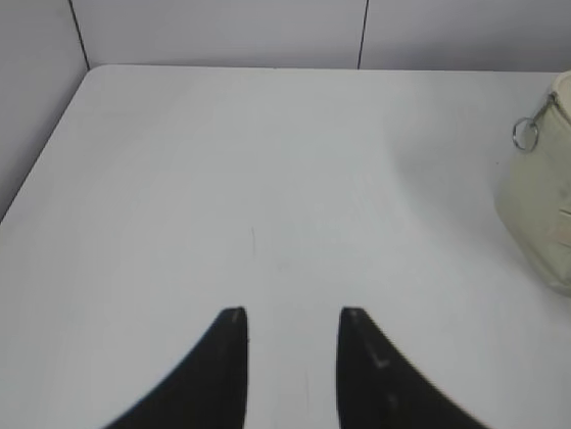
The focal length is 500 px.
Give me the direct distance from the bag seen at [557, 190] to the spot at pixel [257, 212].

24.4 centimetres

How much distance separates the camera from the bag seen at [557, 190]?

39.0 centimetres

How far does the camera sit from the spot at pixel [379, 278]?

41.1 centimetres

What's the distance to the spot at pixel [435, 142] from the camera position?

54.0 centimetres

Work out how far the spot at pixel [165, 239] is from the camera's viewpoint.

43.3 centimetres

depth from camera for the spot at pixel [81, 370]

34.9 centimetres

